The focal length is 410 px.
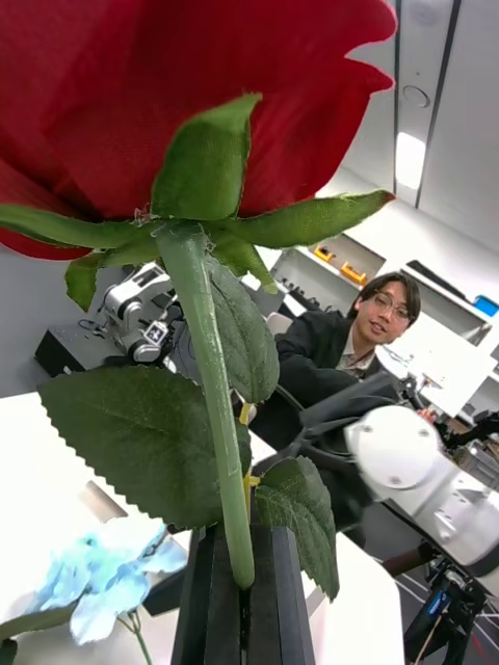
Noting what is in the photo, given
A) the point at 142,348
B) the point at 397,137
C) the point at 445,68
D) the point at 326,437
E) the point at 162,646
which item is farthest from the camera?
the point at 397,137

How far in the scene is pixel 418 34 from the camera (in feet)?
9.696

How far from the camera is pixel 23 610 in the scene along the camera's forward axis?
388 millimetres

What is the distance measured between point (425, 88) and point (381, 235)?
230.0 cm

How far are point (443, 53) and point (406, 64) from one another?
372mm

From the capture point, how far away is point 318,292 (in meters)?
5.778

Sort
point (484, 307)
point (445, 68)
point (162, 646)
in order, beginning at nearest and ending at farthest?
point (162, 646) → point (445, 68) → point (484, 307)

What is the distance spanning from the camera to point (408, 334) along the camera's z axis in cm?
250.1

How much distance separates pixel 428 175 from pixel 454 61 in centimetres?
176.2

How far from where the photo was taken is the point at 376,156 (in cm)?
496.7

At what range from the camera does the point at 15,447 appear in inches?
21.96

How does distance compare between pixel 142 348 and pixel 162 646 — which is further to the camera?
pixel 142 348

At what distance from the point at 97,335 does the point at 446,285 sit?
454.6 cm

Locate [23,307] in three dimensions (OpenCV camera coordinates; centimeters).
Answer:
(-148.6, -17.1, 268.9)

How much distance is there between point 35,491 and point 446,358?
2.386m

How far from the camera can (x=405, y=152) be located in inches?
175.64

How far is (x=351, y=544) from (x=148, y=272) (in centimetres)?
166.7

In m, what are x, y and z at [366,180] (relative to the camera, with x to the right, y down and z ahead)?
(1.675, -2.149, 5.710)

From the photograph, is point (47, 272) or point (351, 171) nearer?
point (47, 272)

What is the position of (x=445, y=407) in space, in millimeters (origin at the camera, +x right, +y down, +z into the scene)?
(1175, 447, 2407)

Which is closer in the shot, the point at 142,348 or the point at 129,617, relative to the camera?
the point at 129,617

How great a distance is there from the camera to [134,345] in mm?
2248

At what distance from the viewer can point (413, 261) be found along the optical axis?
17.882 feet
